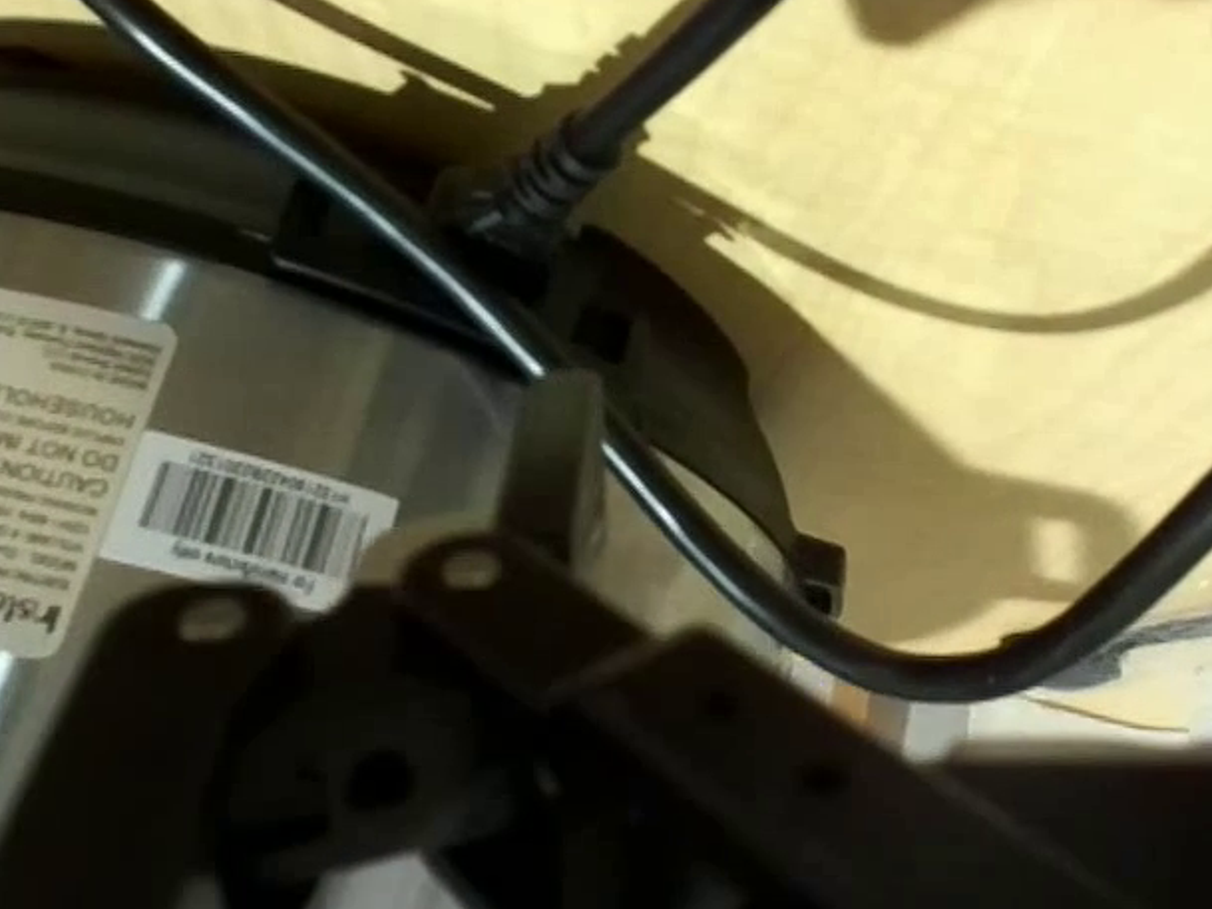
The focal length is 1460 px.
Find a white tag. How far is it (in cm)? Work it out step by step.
Location: (233, 520)
Endpoints: (121, 492), (360, 552)
Size in pixels = sqrt((360 - 121)^2 + (552 - 492)^2) = 246 px
Real size: about 3.6 cm
Distance from the camera = focal length * real size / size in pixels = 1460 * 3.6 / 246 = 21.4 cm
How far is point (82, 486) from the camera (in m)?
0.217
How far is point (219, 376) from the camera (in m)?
0.230
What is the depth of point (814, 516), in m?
0.423
